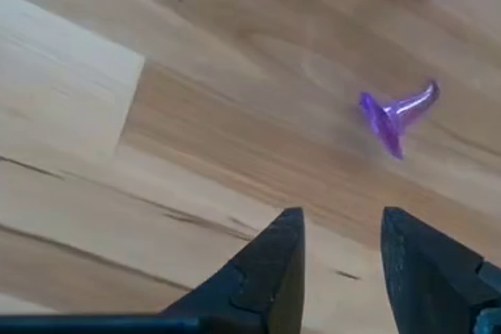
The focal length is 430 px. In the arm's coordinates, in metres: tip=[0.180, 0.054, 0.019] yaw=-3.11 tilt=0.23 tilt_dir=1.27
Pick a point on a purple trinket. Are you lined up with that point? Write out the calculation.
Purple trinket: at (395, 117)
Where the gripper would land: (350, 154)
Gap right in the image ≈ 0.012 m
Gap up in the image ≈ 0.014 m
Image right, in the arm's axes = (cos(yaw), sin(yaw)) = (cos(-3.11), sin(-3.11)) = (-1.000, -0.032)
Image up, in the arm's axes = (-sin(yaw), cos(yaw)) = (0.032, -1.000)
Move = gap right × image right + gap up × image up = 0.012 × (-1.000, -0.032) + 0.014 × (0.032, -1.000) = (-0.012, -0.014) m
Goal = tip + move = (0.180, 0.054) + (-0.012, -0.014) = (0.168, 0.040) m
Length of the move = √((-0.012)² + (-0.014)²) = 0.018 m
Lined up (within 0.02 m)? 0.018 < 0.02, so yes
